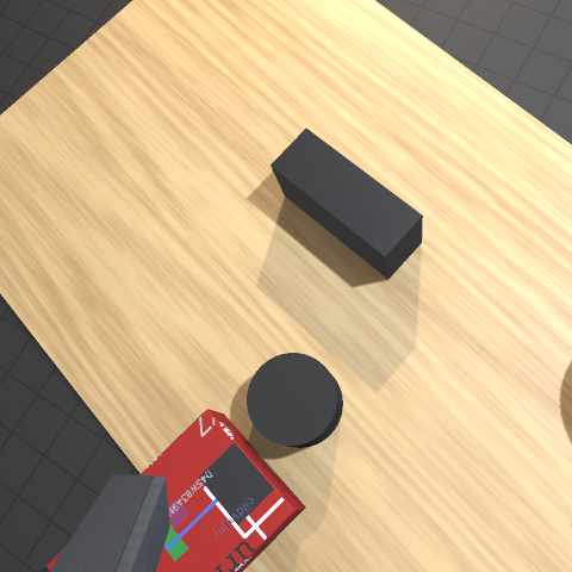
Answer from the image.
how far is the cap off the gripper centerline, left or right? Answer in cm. It comes to 1.9 centimeters left.
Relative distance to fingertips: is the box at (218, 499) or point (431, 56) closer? The box at (218, 499) is the nearer one.
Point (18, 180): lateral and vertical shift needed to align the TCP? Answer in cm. Translate 21.6 centimeters left and 0.1 centimeters up.
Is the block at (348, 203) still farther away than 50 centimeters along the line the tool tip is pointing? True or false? False
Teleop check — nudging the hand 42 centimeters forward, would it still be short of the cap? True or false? False
